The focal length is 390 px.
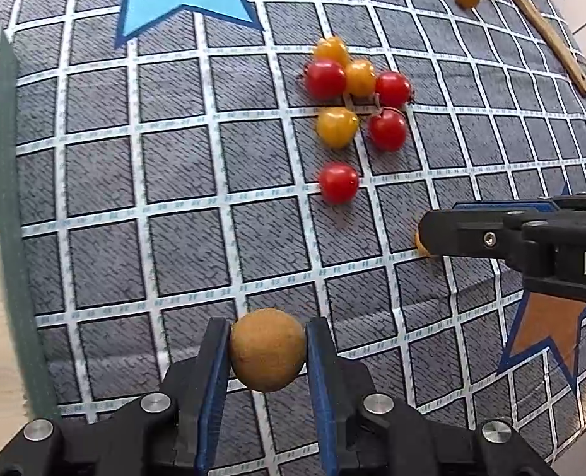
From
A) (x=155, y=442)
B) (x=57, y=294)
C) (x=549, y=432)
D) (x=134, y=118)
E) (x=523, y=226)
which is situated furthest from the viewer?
(x=549, y=432)

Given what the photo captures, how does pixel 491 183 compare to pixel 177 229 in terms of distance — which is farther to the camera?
pixel 491 183

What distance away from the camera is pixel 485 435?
0.217 feet

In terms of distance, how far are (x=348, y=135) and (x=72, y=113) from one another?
5.59 inches

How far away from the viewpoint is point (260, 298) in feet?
0.59

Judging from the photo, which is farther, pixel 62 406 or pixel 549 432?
pixel 549 432

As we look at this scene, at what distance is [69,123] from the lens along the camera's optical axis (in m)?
0.17

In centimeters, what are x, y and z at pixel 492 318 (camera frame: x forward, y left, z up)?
(21.5, -12.4, -5.0)

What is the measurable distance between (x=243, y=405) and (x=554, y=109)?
0.34 m

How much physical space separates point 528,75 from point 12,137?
0.38 meters

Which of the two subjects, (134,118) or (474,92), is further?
(474,92)

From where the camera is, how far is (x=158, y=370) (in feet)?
0.52

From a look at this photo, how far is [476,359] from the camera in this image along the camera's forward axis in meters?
0.20

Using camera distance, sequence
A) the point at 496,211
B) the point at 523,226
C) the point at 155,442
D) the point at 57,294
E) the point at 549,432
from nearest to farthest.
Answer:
the point at 155,442 < the point at 523,226 < the point at 496,211 < the point at 57,294 < the point at 549,432

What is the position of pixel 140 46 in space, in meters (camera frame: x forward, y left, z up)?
(0.185, 0.083, 0.106)

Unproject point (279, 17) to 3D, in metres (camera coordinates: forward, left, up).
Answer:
(0.212, 0.006, 0.135)

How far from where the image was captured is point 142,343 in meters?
0.16

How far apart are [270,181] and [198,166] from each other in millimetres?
36

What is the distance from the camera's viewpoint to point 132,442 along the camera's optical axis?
6.4 centimetres

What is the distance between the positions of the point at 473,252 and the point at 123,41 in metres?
0.20

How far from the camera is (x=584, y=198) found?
0.14 metres

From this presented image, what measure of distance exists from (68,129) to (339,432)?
7.07 inches

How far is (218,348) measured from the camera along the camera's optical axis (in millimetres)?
102
